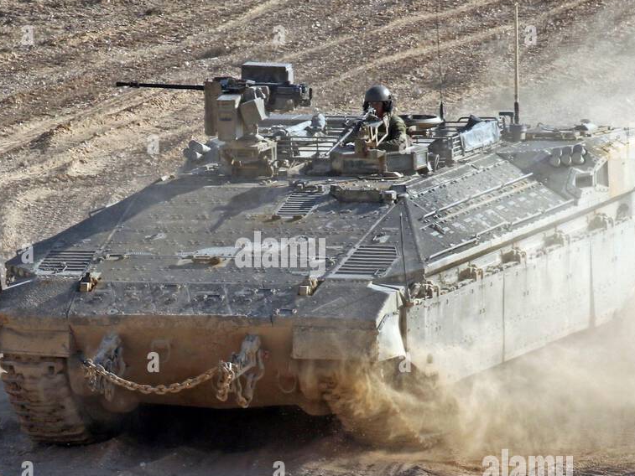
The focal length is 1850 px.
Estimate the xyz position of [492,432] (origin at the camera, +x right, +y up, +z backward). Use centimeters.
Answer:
(128, -142, -1352)

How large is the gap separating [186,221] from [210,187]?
0.63 meters

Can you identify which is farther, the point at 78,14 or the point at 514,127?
the point at 78,14

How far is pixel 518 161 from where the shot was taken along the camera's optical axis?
1505 centimetres

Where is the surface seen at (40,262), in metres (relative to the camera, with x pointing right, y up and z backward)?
(-2.01, -0.18, -13.38)

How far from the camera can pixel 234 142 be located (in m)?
14.5

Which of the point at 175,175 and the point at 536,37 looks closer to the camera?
the point at 175,175

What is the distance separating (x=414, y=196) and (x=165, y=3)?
14.6m

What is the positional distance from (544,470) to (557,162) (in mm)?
3334

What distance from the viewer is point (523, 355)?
46.9ft

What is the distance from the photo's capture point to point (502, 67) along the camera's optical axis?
985 inches

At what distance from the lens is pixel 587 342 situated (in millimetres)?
15772

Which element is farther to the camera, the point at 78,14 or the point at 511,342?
the point at 78,14

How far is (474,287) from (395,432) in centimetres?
120

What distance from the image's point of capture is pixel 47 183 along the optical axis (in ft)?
72.5

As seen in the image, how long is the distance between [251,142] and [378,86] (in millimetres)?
1090

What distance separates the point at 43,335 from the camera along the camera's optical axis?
1261 cm

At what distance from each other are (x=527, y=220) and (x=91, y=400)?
3.60m

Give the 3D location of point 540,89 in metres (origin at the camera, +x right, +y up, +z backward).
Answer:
(2.91, 1.94, -24.23)

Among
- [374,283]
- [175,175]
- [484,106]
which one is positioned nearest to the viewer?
[374,283]

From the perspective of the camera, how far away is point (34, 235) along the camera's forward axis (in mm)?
20544

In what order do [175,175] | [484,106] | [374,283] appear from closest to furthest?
[374,283], [175,175], [484,106]

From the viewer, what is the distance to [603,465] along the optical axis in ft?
41.8
